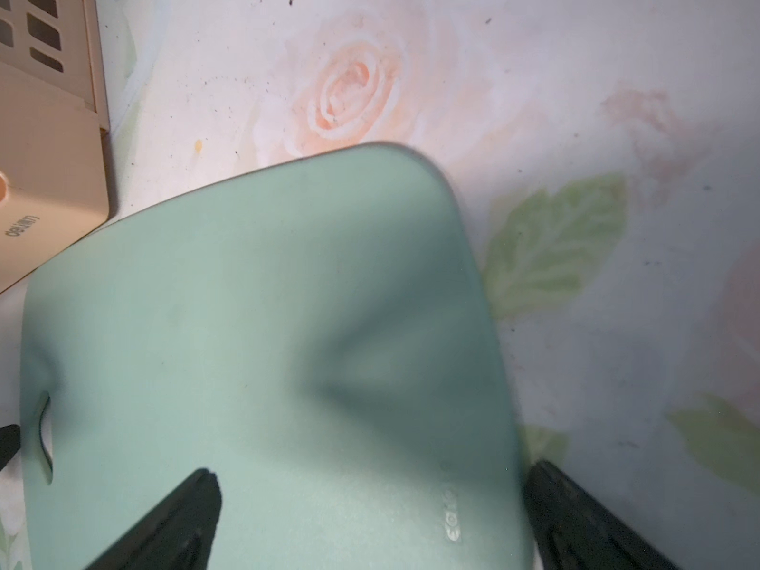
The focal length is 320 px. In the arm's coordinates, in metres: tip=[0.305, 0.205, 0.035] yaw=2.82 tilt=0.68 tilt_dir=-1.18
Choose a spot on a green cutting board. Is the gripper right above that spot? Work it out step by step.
Green cutting board: pixel (259, 335)
Where the gripper would land: (390, 440)
Error right in the picture ≈ -0.062 m
Error up in the picture ≈ 0.032 m
Picture right, in the arm's axes = (cos(yaw), sin(yaw)) = (cos(2.82), sin(2.82)) = (-0.949, 0.316)
Picture up, in the arm's axes = (-sin(yaw), cos(yaw)) = (-0.316, -0.949)
Move = error right × picture right + error up × picture up = -0.062 × (-0.949, 0.316) + 0.032 × (-0.316, -0.949) = (0.049, -0.050) m
New position = tip + move = (0.305, 0.205) + (0.049, -0.050) = (0.354, 0.155) m
Distance to move = √(0.049² + (-0.050)²) = 0.070 m
Lined up (within 0.02 m)? 0.070 ≥ 0.02, so no
